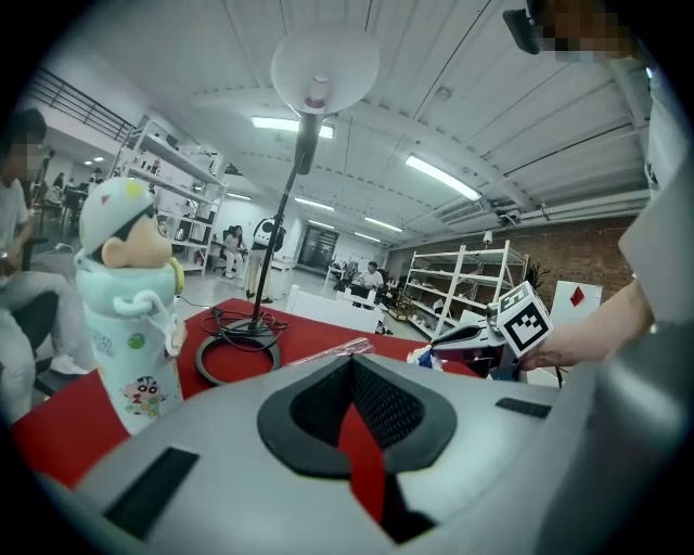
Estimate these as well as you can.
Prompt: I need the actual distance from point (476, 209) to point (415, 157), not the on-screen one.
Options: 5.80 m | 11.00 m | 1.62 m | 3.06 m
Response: 1.62 m

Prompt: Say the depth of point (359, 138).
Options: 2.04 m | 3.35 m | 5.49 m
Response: 2.04 m

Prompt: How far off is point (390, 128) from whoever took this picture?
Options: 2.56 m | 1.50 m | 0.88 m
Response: 1.50 m

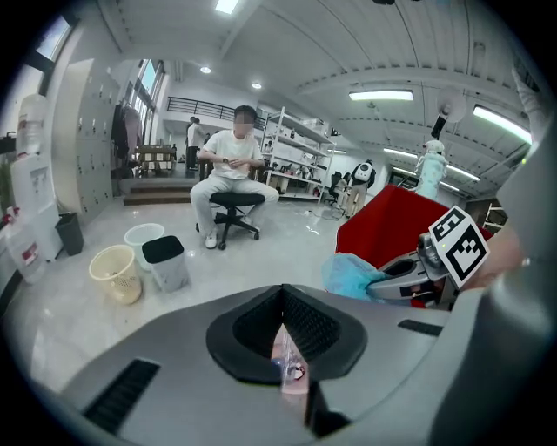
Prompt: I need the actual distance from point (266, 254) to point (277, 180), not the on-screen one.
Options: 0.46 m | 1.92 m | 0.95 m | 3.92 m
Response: 1.92 m

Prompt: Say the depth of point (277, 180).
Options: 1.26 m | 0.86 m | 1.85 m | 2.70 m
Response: 2.70 m

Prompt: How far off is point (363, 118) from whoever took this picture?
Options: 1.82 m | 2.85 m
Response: 2.85 m

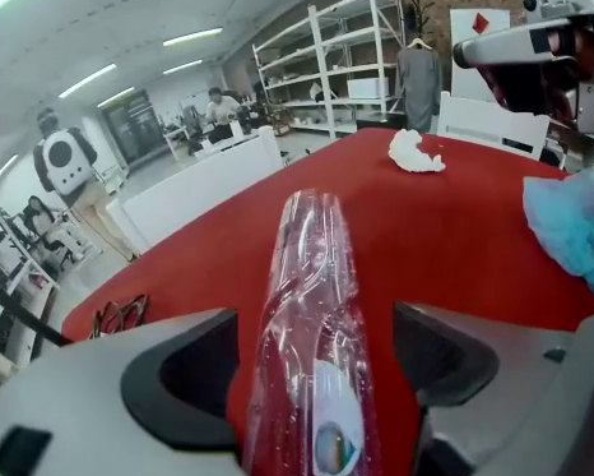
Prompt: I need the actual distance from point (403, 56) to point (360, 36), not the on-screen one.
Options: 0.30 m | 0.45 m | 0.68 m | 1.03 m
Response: 0.68 m

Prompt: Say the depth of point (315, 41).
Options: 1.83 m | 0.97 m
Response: 1.83 m

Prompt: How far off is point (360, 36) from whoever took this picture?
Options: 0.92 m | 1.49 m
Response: 1.49 m

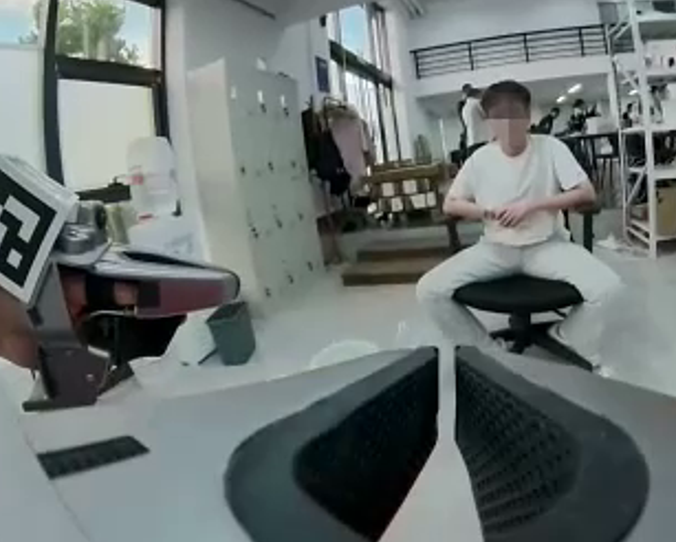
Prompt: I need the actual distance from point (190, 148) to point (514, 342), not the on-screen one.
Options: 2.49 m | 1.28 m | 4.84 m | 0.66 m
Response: 2.49 m

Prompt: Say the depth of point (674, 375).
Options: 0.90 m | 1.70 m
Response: 0.90 m

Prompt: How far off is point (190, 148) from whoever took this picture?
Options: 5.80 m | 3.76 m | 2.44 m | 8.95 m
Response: 2.44 m

